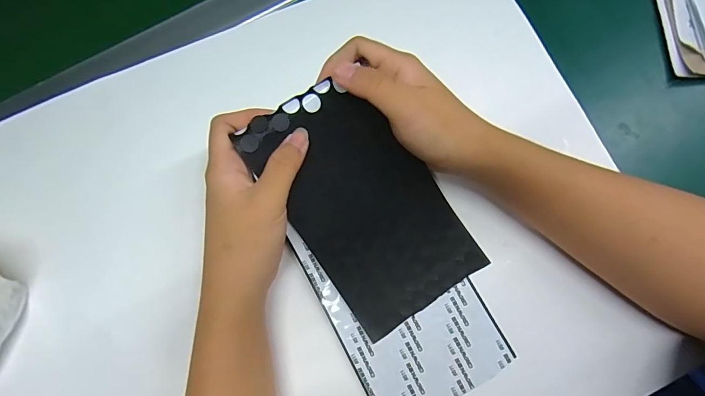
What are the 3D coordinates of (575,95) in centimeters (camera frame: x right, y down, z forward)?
(17.4, -8.0, 30.5)

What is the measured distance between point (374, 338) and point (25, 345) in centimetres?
24.7

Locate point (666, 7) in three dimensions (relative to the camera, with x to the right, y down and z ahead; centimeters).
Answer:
(25.3, -15.3, 31.6)

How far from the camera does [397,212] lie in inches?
10.93

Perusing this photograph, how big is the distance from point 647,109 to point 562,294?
162 mm

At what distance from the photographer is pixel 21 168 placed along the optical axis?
301mm

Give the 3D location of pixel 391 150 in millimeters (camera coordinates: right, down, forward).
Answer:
(27, -33, 271)

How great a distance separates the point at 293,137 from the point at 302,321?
0.13 m

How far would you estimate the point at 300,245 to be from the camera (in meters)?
0.28

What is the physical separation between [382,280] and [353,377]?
0.07 m

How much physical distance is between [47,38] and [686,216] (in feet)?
3.93

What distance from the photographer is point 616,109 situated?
304mm

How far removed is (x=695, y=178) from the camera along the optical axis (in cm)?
29.5

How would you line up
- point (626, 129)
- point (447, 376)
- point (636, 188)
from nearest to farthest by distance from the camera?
point (636, 188), point (447, 376), point (626, 129)

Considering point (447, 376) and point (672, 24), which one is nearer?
point (447, 376)

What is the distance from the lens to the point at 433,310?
0.903 feet

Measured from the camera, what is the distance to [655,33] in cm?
31.7

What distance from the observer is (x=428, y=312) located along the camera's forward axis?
275mm

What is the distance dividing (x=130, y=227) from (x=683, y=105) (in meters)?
0.46

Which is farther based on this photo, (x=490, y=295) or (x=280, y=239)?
(x=490, y=295)

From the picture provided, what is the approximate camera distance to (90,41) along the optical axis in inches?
38.03

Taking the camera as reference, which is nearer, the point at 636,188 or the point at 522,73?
the point at 636,188

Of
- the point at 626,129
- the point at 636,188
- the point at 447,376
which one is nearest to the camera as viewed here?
the point at 636,188
